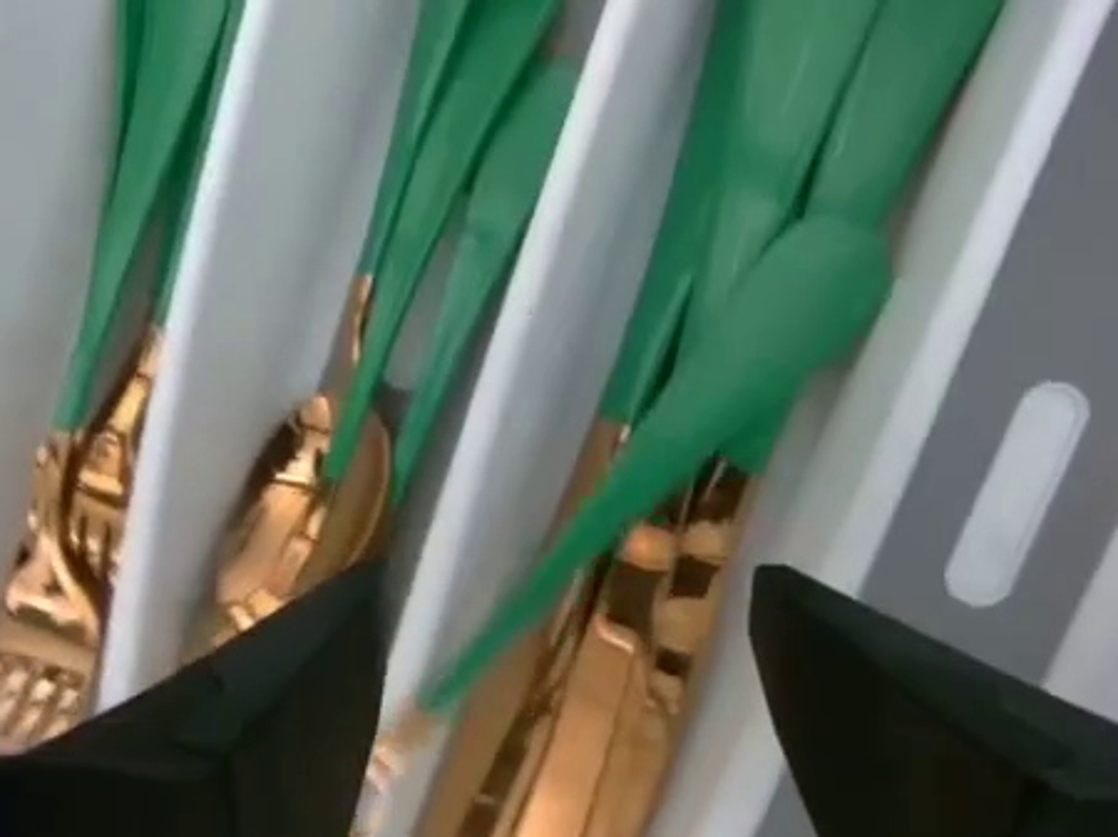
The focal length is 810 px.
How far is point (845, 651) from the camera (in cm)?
8.2
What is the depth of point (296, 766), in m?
0.07
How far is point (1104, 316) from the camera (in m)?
0.14
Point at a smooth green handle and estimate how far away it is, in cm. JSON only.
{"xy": [508, 185], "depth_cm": 15.5}
